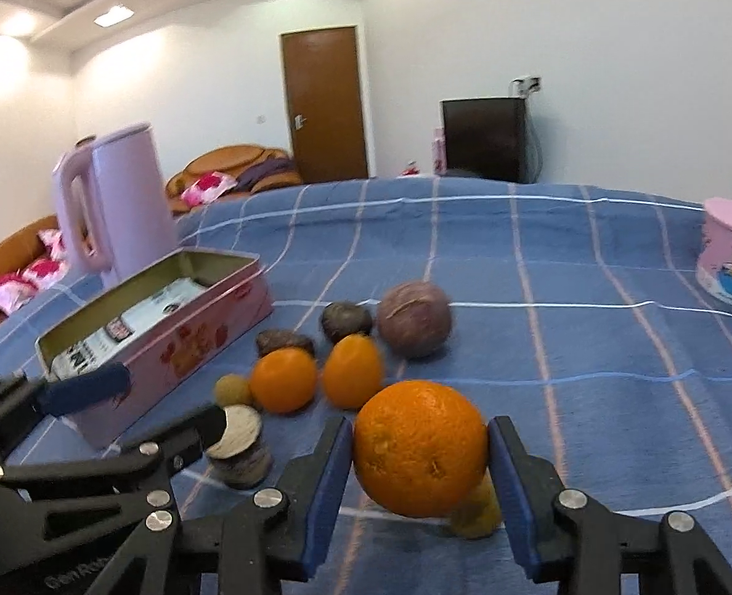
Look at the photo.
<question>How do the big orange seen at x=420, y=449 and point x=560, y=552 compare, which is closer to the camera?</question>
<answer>Point x=560, y=552, I think.</answer>
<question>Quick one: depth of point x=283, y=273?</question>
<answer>About 40.2 centimeters.</answer>
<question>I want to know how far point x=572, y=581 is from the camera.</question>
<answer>4.2 centimeters or so.</answer>
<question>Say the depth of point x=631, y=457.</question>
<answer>Roughly 13.8 centimeters.</answer>
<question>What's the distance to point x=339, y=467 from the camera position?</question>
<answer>That's 9.5 centimeters.</answer>
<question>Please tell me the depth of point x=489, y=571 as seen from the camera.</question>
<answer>It's roughly 11.1 centimeters from the lens.</answer>
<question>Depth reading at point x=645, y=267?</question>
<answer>31.6 centimeters from the camera.</answer>
